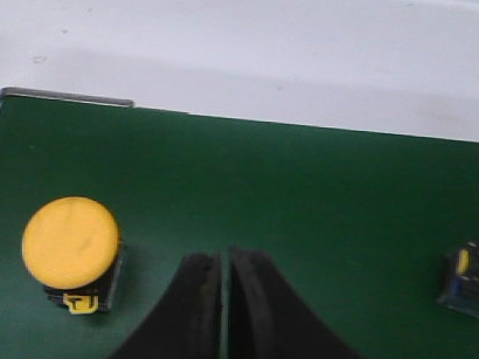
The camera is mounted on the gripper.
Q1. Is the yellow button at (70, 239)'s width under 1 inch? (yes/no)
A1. No.

